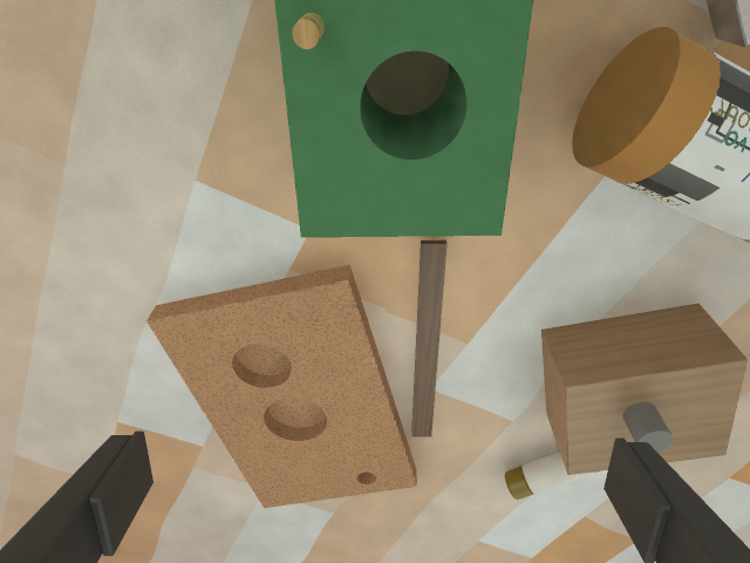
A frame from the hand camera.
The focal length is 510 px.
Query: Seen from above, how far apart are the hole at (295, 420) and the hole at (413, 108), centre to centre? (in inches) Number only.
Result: 7.1
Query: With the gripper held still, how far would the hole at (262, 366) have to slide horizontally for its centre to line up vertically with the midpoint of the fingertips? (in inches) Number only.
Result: 4.2
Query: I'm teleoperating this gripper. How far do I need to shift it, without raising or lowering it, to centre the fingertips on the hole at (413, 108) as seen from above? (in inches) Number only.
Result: 1.8
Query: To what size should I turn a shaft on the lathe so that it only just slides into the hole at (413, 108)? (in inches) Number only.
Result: 1.2
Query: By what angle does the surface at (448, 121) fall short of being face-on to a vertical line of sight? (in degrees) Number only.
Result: 90
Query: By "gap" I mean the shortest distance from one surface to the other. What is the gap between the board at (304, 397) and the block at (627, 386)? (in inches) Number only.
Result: 3.2
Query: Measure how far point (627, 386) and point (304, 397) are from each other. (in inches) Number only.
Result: 6.0
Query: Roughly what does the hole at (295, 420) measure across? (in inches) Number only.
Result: 1.3
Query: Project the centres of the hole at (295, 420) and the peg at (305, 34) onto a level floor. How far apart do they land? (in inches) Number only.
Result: 7.7
